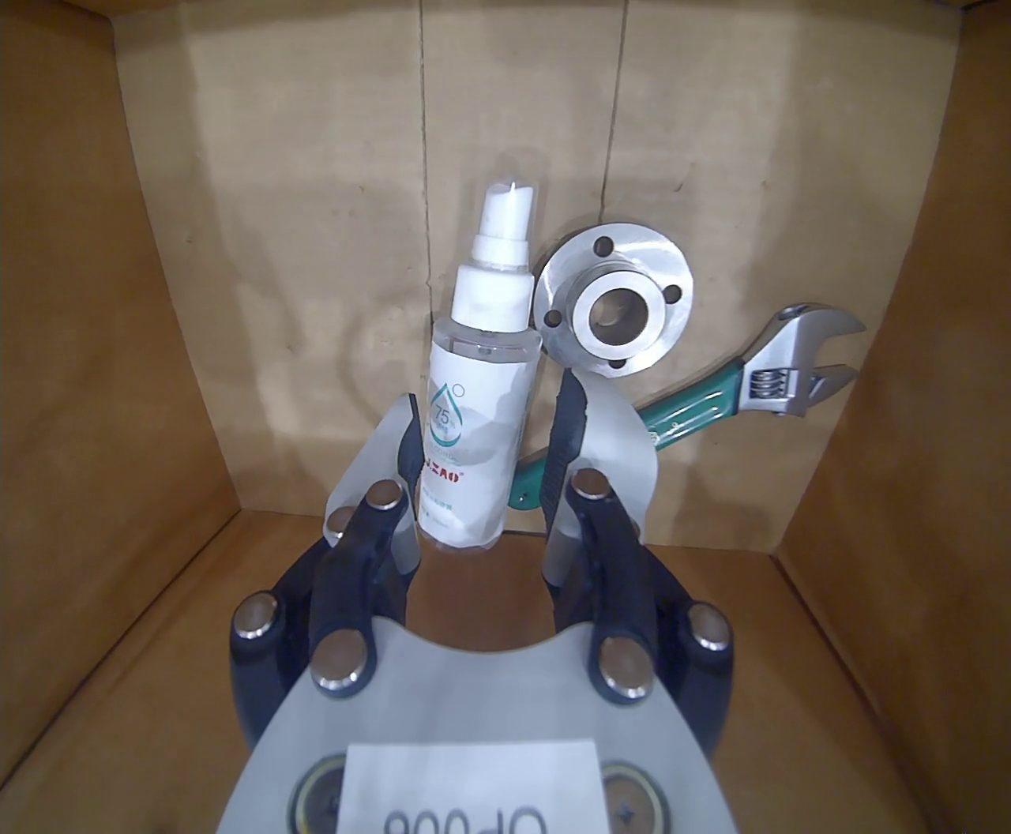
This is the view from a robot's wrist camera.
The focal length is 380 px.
From one end to the other, the white spray bottle is roughly 0.135m.
A grasp on the white spray bottle requires a jaw opening of about 0.037m.
The range from the camera to the round metal flange located at (591, 291) is 0.129m.
